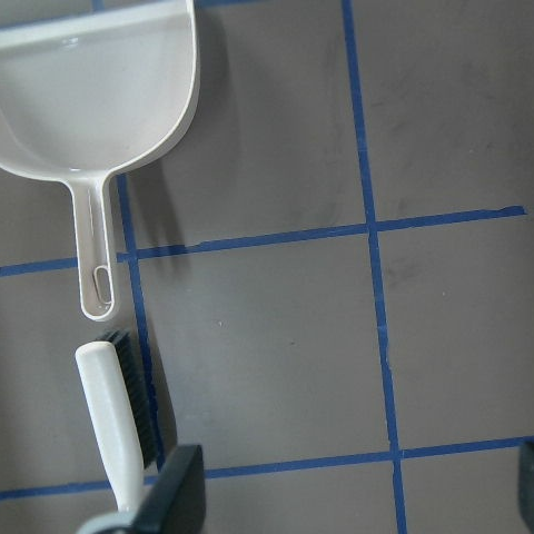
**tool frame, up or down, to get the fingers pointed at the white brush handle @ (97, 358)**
Go down.

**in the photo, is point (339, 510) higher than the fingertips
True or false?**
False.

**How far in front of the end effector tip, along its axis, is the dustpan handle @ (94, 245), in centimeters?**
Around 30.6 cm to go.

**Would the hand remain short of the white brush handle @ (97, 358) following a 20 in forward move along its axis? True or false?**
false

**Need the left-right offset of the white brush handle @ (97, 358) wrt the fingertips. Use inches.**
My estimate is 8.6 in to the left.

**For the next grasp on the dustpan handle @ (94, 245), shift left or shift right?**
For the dustpan handle @ (94, 245), it's left.

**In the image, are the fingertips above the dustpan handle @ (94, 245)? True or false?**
False.

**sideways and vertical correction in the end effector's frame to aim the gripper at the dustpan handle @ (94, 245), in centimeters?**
Move 21.5 cm to the left and 5.0 cm up.

